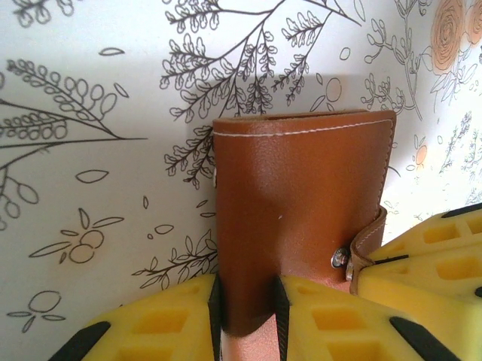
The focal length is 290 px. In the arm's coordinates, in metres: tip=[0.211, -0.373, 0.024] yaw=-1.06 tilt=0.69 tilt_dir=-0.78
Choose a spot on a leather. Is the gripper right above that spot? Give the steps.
Leather: at (300, 177)
Where the gripper would land: (249, 288)
Offset right in the picture ≈ 0.010 m
Offset up in the picture ≈ 0.037 m
Picture right, in the arm's axes = (cos(yaw), sin(yaw)) = (cos(-1.06), sin(-1.06)) = (0.489, -0.872)
Picture up, in the arm's axes = (-sin(yaw), cos(yaw)) = (0.872, 0.489)
Move = offset right * picture right + offset up * picture up = 0.010 * (0.489, -0.872) + 0.037 * (0.872, 0.489) = (0.037, 0.009) m
Target = tip + move = (0.211, -0.373) + (0.037, 0.009) = (0.248, -0.364) m
Length of the move = sqrt(0.037^2 + 0.009^2) = 0.038 m
Lined up (within 0.02 m)? 0.038 >= 0.02, so no
